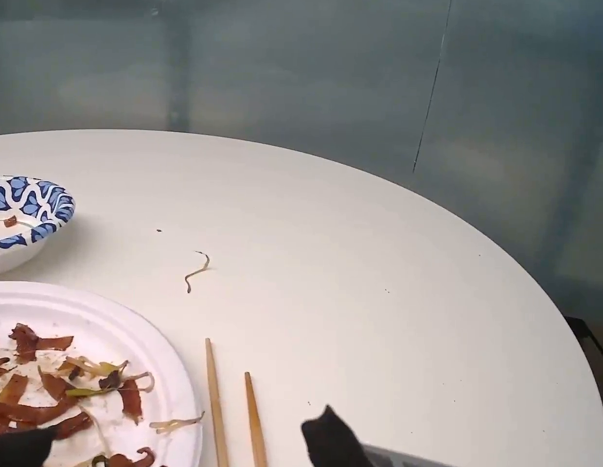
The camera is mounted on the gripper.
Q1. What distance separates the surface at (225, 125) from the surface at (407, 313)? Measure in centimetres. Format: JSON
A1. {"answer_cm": 62.7}

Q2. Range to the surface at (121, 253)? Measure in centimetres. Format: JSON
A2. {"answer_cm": 40.3}

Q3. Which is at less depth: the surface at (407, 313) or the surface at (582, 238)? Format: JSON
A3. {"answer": "surface at (407, 313)"}

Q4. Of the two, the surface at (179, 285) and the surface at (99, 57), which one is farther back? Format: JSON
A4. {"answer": "surface at (99, 57)"}

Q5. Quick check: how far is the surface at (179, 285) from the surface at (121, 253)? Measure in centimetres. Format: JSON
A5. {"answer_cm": 7.5}

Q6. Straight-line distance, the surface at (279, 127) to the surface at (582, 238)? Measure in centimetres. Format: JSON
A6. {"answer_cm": 61.6}

